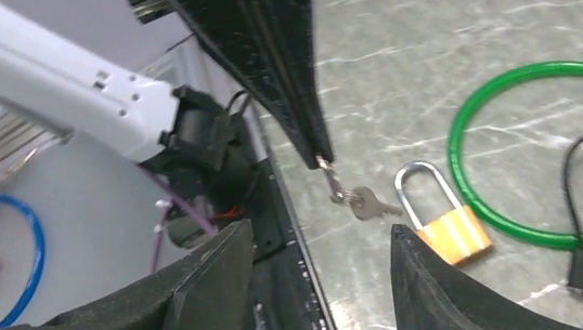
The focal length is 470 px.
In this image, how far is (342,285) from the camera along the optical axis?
450 millimetres

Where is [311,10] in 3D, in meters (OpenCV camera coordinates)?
(0.007, -0.052, 0.159)

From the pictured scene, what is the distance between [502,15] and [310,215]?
0.999 ft

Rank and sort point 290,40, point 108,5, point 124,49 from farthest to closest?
point 124,49 → point 108,5 → point 290,40

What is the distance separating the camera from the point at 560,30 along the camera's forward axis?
45.9 centimetres

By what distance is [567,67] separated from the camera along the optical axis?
431 mm

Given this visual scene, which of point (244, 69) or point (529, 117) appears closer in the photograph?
point (244, 69)

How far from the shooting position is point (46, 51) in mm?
369

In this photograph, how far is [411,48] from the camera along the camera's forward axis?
0.537 meters

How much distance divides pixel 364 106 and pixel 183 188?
0.217 meters

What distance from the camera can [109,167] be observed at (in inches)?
26.88

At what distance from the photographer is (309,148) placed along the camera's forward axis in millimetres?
195

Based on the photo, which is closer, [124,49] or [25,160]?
[124,49]

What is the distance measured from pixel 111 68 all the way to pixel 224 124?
11.5 cm

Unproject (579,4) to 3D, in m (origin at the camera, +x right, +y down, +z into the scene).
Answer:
(0.299, -0.167, 0.463)

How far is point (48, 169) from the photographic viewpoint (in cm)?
74.7

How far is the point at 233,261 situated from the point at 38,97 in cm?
31.9

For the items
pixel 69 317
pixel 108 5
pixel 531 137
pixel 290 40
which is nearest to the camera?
pixel 69 317

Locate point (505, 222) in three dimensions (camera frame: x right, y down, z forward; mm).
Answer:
(187, 50, 394)

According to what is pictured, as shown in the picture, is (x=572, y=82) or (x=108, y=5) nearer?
(x=572, y=82)

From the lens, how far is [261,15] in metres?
0.156

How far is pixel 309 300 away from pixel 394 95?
0.239m

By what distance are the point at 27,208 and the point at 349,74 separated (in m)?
0.497
